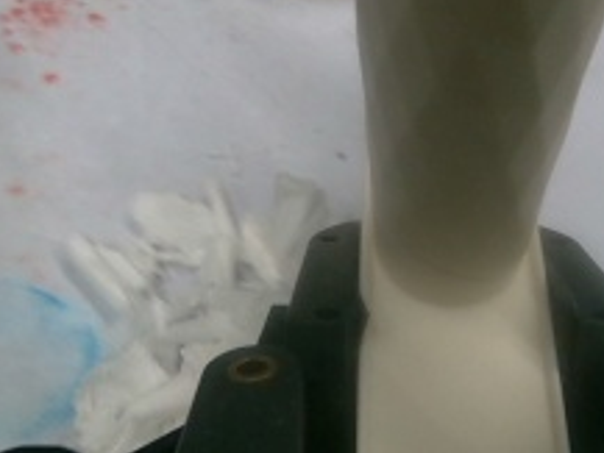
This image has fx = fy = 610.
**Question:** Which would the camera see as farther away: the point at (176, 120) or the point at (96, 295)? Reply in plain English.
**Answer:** The point at (176, 120) is further.

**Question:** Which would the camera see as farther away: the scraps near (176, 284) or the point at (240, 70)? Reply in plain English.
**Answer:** The point at (240, 70) is further.

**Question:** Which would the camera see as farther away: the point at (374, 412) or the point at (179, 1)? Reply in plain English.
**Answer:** The point at (179, 1) is further.

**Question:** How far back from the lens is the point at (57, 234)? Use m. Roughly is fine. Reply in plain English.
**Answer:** 0.18m or so.

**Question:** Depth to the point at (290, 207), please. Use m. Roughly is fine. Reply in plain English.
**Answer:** The camera is 0.19m from the point at (290, 207).

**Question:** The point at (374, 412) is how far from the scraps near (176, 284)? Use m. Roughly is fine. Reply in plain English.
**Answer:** About 0.10m, straight-line.

